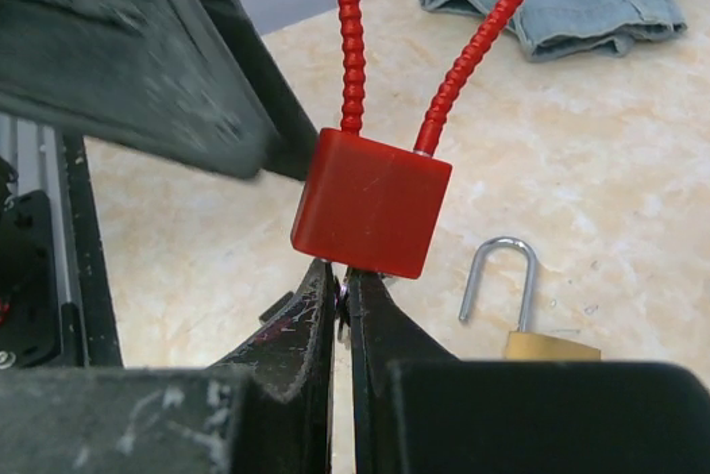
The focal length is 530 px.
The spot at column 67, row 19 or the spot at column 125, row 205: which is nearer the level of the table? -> The spot at column 125, row 205.
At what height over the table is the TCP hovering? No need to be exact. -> 0.22 m.
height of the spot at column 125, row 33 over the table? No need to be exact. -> 0.29 m.
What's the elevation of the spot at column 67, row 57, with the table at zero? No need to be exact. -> 0.29 m.
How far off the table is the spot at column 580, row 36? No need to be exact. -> 0.03 m.
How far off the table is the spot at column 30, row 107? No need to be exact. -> 0.29 m.
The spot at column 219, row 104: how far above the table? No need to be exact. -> 0.28 m.
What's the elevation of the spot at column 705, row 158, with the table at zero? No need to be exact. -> 0.00 m.
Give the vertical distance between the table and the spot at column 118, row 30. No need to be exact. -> 0.29 m.
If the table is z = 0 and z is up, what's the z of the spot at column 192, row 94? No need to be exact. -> 0.28 m.
